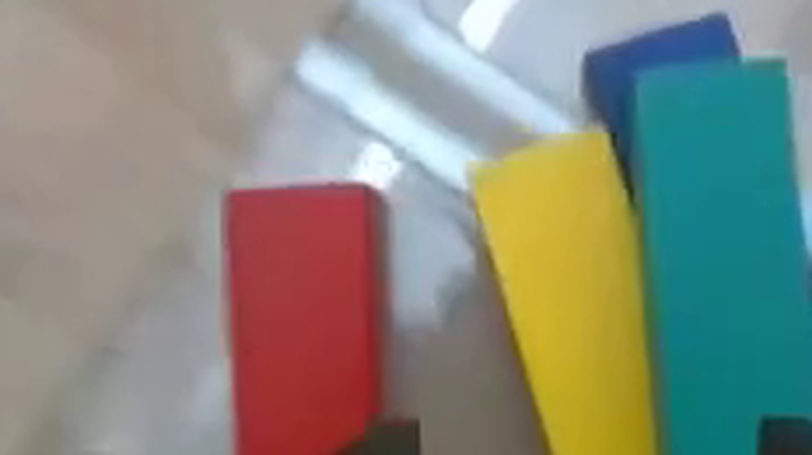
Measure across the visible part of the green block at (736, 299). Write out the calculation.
True size ≈ 2.5 cm
Edge pixels: (649, 308), (805, 293)
Size in the image = √((805 − 649)² + (308 − 293)²) = 157 px
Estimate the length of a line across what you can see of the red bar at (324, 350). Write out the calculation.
True size ≈ 2.5 cm
Edge pixels: (233, 354), (383, 348)
Size in the image = √((383 − 233)² + (354 − 348)²) = 150 px
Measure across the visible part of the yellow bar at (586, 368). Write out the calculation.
True size ≈ 2.0 cm
Edge pixels: (529, 386), (646, 350)
Size in the image = √((646 − 529)² + (386 − 350)²) = 122 px
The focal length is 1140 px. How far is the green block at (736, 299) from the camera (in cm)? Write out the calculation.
Depth = focal length × true size ÷ size in the image = 1140 × 2.5 ÷ 157 = 18.2 cm
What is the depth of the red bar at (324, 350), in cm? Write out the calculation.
Depth = focal length × true size ÷ size in the image = 1140 × 2.5 ÷ 150 = 19.0 cm
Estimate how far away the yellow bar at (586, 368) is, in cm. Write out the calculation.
Depth = focal length × true size ÷ size in the image = 1140 × 2.0 ÷ 122 = 18.7 cm
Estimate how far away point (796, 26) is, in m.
0.21
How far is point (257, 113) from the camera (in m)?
0.21
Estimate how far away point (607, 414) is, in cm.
18.7
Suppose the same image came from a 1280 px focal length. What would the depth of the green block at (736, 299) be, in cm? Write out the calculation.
Depth = focal length × true size ÷ size in the image = 1280 × 2.5 ÷ 157 = 20.4 cm
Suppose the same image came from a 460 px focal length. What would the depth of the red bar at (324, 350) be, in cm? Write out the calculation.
Depth = focal length × true size ÷ size in the image = 460 × 2.5 ÷ 150 = 7.7 cm
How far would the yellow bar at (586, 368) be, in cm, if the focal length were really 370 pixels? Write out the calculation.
Depth = focal length × true size ÷ size in the image = 370 × 2.0 ÷ 122 = 6.1 cm
